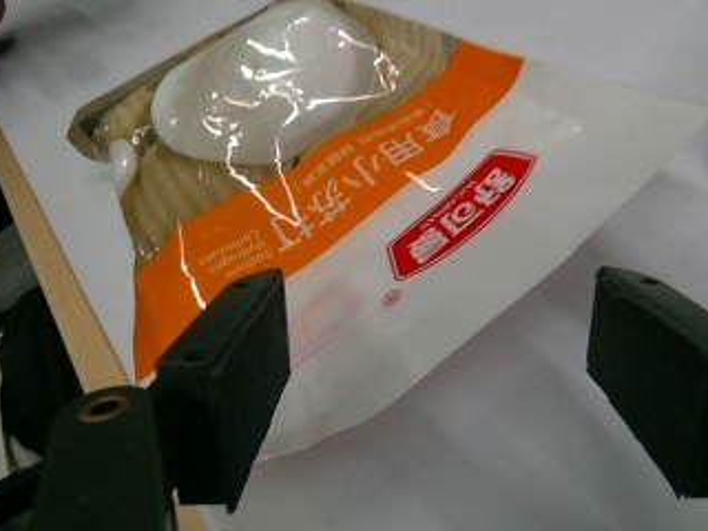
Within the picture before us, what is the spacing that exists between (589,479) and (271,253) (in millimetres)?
116

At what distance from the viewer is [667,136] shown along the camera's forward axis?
140 mm

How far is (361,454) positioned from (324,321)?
0.135 feet

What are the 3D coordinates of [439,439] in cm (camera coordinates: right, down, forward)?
(2.1, 4.3, 11.7)

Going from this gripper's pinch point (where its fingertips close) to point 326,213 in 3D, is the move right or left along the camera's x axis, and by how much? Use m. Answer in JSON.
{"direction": "left", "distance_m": 0.029}

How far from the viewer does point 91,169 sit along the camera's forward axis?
241 millimetres

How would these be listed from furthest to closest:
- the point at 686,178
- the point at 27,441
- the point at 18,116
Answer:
the point at 18,116 → the point at 27,441 → the point at 686,178

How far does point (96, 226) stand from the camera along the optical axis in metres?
0.21

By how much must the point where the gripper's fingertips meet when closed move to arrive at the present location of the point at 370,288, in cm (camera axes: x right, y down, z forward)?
(-1.4, 0.1, 3.6)

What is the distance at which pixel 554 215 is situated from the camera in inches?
5.49

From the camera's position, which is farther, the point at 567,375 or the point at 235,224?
the point at 235,224

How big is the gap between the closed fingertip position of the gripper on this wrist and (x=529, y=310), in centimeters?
3.3

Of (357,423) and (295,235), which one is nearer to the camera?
(357,423)

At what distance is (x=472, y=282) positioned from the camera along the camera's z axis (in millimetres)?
137

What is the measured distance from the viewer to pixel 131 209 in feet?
0.67

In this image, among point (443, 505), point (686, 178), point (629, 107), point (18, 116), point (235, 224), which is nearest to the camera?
point (443, 505)

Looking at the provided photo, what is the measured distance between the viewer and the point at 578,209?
0.452ft

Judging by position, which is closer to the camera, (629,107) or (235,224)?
(629,107)

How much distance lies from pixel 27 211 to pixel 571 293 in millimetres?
247

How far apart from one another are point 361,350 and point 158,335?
0.239ft

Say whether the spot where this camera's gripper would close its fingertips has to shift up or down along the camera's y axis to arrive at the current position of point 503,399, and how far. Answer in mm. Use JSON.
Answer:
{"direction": "down", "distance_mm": 27}

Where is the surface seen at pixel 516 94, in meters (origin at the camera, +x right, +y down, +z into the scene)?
(0.059, -0.062, 0.169)

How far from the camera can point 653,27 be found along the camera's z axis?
0.17 meters

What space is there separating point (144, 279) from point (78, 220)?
0.208 feet

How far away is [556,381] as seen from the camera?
0.375 feet

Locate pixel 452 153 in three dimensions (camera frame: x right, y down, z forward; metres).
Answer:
(0.034, -0.039, 0.164)

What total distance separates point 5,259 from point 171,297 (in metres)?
1.66
